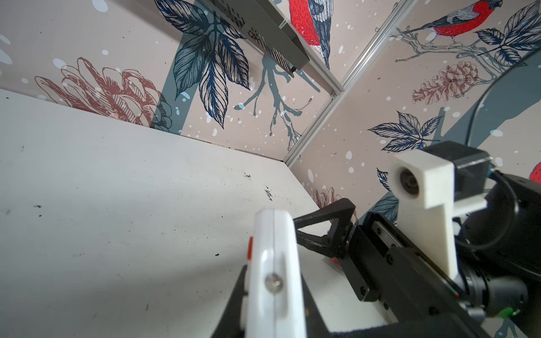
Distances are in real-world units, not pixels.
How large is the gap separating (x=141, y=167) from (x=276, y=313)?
446 mm

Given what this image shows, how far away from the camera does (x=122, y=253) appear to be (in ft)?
0.89

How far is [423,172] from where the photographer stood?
116 mm

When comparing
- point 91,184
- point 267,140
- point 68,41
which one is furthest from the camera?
point 267,140

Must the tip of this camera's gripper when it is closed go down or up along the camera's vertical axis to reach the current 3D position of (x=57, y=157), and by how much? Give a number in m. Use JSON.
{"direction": "up", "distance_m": 0.062}

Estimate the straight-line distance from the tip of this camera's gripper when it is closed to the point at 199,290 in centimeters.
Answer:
26.3

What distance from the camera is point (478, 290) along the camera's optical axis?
0.15m

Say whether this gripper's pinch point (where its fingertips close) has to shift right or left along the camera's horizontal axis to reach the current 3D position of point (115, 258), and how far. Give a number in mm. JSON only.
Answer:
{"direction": "left", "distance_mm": 210}

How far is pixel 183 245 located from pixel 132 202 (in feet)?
0.37

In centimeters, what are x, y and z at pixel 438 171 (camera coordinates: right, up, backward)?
(10.3, -0.4, -11.5)

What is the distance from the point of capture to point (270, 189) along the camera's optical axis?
2.219ft

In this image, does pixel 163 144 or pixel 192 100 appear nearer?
pixel 163 144

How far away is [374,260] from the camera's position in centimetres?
17.7

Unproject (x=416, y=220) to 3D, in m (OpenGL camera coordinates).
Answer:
(0.113, -0.040, -0.146)

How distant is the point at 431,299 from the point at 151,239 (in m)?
0.35

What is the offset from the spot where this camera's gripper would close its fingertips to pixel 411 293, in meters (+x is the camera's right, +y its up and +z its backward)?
(0.100, -0.033, -0.039)

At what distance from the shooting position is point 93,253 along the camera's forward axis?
251 mm

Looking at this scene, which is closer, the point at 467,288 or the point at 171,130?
the point at 467,288

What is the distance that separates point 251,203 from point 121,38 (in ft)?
1.55

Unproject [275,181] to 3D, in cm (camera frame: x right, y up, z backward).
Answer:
(2.6, -6.1, -75.2)

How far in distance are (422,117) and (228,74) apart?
671mm

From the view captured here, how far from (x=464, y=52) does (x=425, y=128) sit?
240mm

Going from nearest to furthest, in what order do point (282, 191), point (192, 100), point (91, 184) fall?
point (91, 184), point (192, 100), point (282, 191)

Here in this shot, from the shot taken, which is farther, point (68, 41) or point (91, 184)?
point (68, 41)

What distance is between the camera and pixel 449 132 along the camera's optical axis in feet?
1.99

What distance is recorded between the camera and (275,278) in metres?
0.06

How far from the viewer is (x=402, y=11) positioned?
2.432 feet
